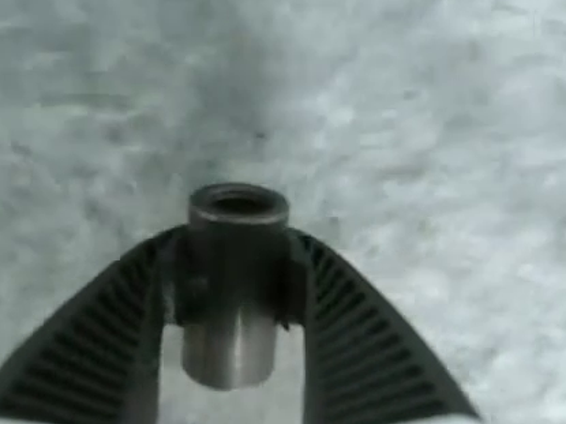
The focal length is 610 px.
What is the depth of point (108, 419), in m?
0.079
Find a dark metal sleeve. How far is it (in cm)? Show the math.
Location: (235, 280)
Endpoints: (230, 389), (238, 184)
Span in the image = √((238 − 230)² + (389 − 184)²) = 205 px
Real span ≈ 3.8 cm
Distance = focal length × real span / span in the image = 610 × 3.8 / 205 = 11.3 cm
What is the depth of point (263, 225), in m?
0.109
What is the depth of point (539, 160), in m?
0.139
